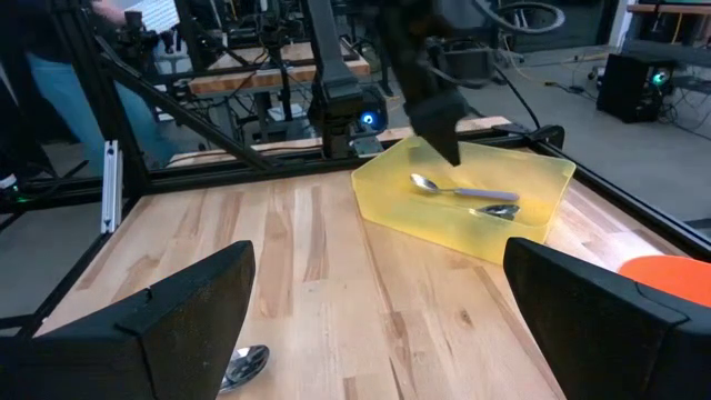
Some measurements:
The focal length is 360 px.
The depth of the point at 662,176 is 222 centimeters.
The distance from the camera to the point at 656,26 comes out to 303 centimeters.
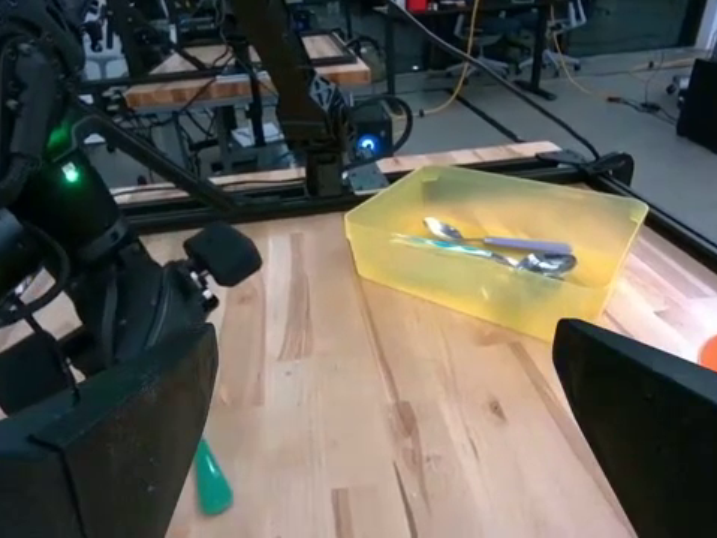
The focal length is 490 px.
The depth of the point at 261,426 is 36 centimeters.
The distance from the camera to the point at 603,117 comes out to 378 centimeters.
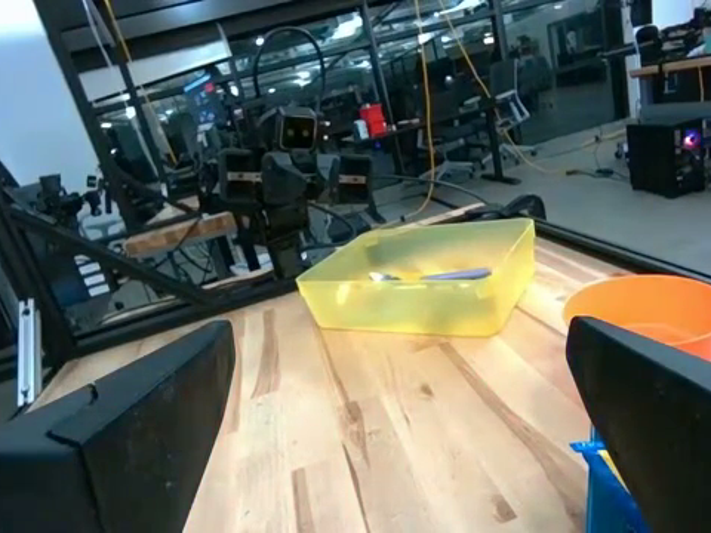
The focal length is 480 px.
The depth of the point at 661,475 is 8 centimeters.
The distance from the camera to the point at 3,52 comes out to 324 centimeters.
